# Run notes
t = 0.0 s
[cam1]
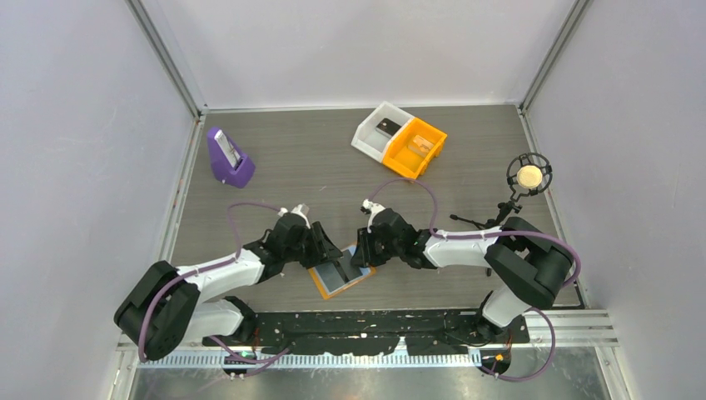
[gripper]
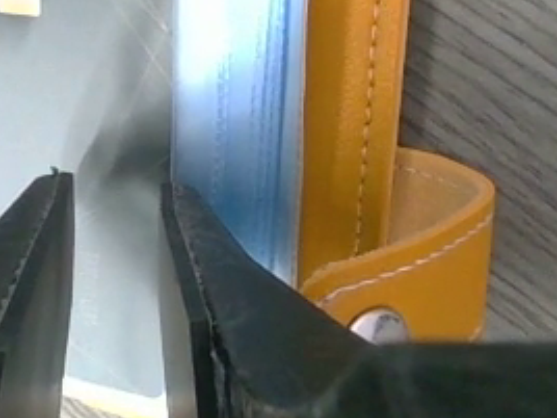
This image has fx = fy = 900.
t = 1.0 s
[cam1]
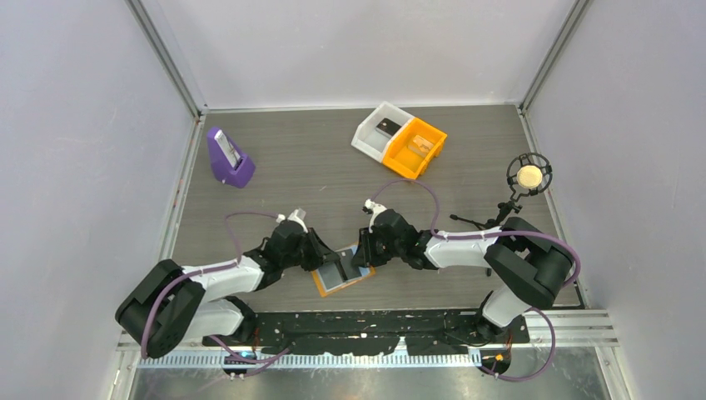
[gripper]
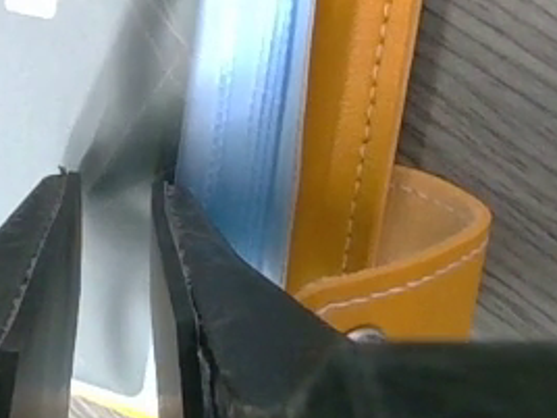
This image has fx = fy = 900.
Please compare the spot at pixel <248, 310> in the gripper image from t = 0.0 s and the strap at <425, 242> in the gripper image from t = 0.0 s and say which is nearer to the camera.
spot at pixel <248, 310> in the gripper image from t = 0.0 s
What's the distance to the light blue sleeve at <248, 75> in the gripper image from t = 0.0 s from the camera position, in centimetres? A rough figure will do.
13
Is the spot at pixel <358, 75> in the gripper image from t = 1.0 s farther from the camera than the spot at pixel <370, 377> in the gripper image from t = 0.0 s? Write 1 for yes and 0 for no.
1
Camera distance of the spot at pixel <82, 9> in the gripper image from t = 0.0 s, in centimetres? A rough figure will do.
14
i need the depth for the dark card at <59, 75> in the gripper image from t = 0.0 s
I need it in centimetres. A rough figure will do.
15
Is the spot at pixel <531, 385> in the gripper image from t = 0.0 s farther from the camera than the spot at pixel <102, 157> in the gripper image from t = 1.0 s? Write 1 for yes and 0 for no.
0
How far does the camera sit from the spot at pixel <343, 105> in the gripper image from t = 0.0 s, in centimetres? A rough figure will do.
13
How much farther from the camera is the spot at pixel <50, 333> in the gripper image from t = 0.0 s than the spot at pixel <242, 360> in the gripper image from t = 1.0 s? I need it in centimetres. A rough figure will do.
5
